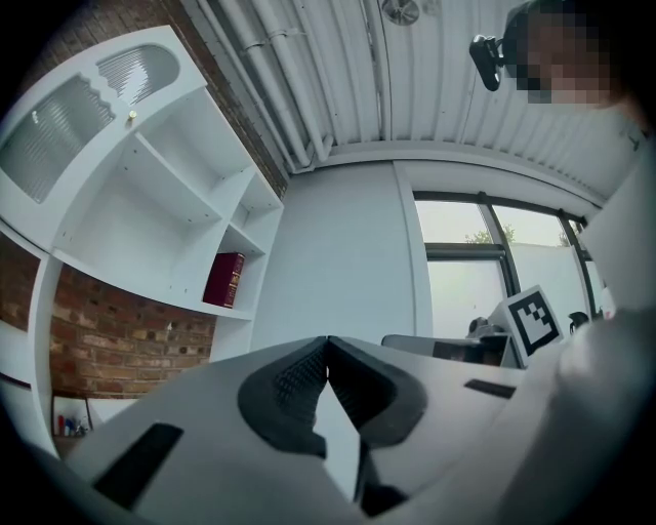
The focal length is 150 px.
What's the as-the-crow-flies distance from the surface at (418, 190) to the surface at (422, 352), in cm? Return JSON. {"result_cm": 172}
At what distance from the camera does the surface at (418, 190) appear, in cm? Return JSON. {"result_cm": 137}
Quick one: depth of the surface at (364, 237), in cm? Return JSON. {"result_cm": 101}
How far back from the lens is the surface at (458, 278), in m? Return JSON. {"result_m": 0.96}
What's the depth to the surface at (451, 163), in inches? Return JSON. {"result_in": 43}
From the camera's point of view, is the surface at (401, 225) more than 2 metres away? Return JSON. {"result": false}
